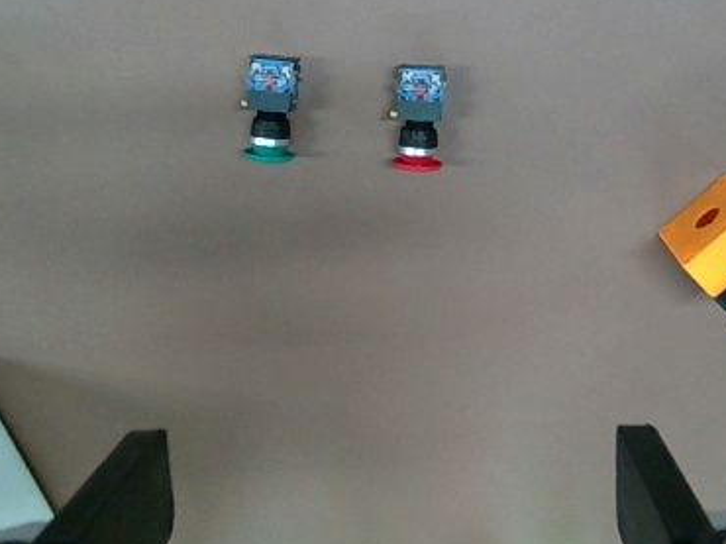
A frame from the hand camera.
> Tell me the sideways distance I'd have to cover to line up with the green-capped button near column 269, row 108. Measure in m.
Left 0.113 m.
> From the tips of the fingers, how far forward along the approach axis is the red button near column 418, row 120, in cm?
40.8 cm.
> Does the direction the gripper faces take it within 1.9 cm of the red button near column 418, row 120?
No.
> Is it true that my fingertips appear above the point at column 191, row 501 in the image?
Yes.
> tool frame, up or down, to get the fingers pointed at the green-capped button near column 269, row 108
Up.
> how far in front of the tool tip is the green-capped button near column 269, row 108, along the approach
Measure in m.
0.403 m.
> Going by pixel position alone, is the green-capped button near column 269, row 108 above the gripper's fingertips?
Yes.
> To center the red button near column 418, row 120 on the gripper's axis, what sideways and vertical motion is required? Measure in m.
Left 0.004 m / up 0.045 m.
